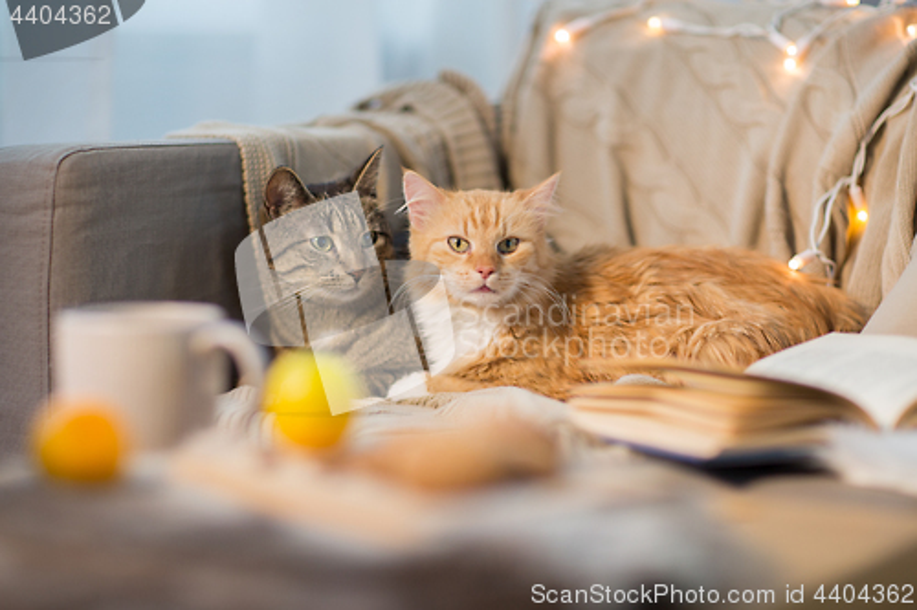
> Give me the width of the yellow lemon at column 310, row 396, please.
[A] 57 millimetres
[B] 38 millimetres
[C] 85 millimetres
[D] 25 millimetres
[A]
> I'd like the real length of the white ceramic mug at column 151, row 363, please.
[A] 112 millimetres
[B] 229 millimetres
[A]
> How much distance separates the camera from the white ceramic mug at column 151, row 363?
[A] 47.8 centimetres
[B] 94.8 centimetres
[A]
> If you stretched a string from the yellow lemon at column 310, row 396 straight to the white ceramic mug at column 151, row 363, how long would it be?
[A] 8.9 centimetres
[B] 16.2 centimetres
[A]
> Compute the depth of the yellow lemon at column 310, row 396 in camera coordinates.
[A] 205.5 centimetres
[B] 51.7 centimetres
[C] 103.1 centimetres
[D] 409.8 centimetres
[B]
